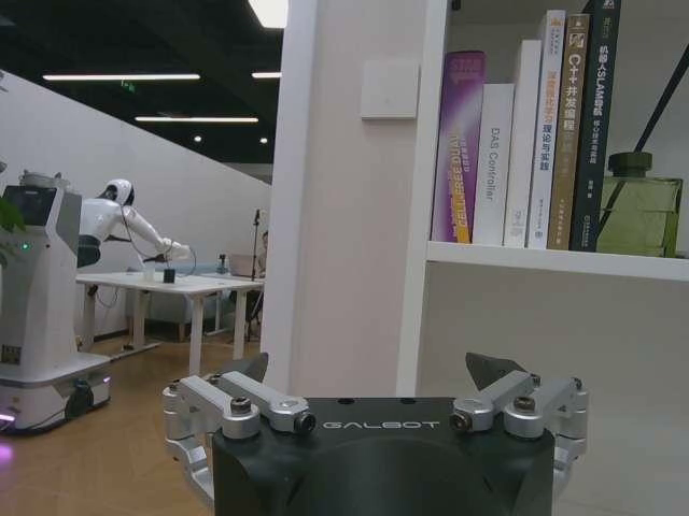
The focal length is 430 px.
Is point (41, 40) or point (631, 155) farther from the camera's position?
point (41, 40)

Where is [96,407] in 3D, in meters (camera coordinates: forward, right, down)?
(2.453, -1.444, 0.849)

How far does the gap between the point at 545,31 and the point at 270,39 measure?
5904 millimetres

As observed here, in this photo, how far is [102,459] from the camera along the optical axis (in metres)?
1.919

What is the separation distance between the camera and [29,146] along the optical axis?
124.82 inches

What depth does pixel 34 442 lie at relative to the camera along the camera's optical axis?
2.026 m

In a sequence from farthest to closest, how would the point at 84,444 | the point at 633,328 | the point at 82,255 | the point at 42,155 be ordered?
the point at 42,155, the point at 82,255, the point at 84,444, the point at 633,328

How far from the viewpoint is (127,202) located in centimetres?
269.6

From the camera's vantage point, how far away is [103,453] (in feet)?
6.471

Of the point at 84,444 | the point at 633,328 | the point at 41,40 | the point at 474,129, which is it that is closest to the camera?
the point at 474,129

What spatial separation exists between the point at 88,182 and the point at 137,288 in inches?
57.56

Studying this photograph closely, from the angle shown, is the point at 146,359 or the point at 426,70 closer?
the point at 426,70

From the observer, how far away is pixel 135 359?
11.259 feet

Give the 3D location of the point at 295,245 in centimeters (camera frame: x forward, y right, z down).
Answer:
(65.9, -7.5, -2.7)

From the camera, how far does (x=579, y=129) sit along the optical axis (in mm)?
406

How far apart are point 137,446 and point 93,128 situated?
9.471 feet

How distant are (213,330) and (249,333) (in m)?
0.485

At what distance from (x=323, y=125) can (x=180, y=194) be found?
4.396m

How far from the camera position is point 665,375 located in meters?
0.550

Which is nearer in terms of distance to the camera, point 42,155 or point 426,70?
point 426,70

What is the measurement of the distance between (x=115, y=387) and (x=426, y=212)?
3.012 meters

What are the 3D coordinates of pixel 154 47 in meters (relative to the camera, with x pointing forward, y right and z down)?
(5.788, -2.605, -2.976)

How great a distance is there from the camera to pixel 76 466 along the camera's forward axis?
1.855 m
